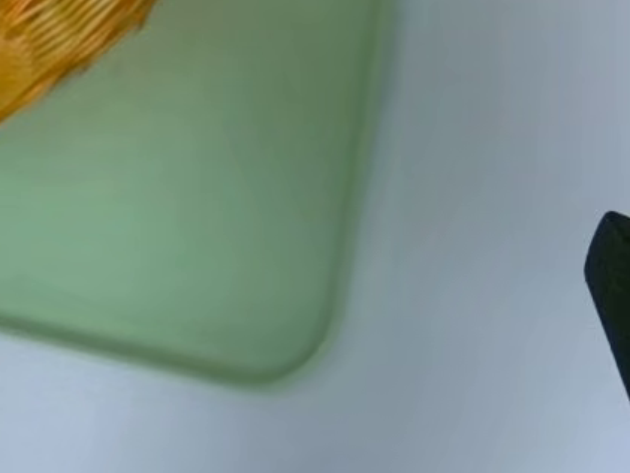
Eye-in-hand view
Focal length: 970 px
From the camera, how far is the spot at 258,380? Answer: about 36.2 cm
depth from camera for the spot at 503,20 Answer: about 34.3 cm
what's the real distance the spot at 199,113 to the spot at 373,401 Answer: about 12.6 cm
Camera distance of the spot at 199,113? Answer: about 37.3 cm
